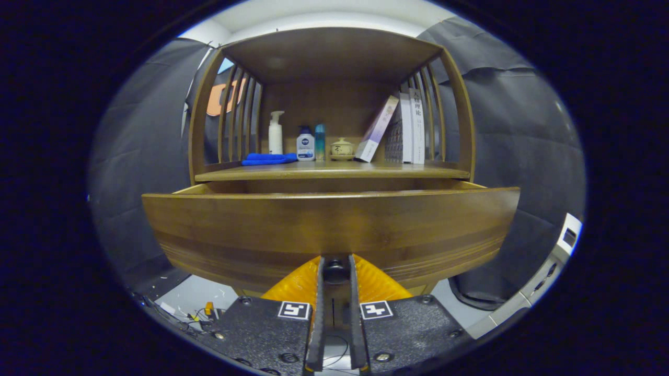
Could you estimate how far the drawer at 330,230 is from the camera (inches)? It's roughly 5.6 inches from the lens.
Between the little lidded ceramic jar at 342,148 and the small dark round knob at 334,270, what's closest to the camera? That's the small dark round knob.
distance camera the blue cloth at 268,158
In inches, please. Close to 17.2 inches.
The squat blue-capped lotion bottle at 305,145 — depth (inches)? About 21.1 inches.
